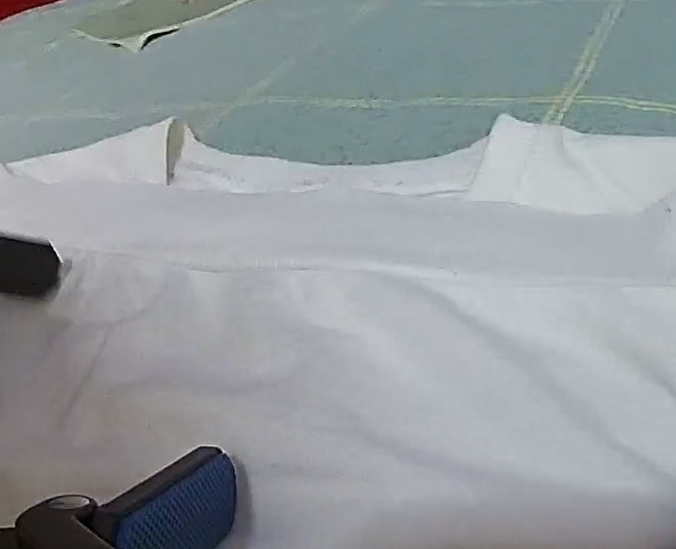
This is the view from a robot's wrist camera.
closest to cam between pixel (170,543) and pixel (40,449)?
pixel (170,543)
Need depth of pixel (348,388) from the camera. Measure in cm.
around 18.1 centimetres
Could you estimate how far pixel (290,472) is from the camera in cm?
around 16.8 centimetres
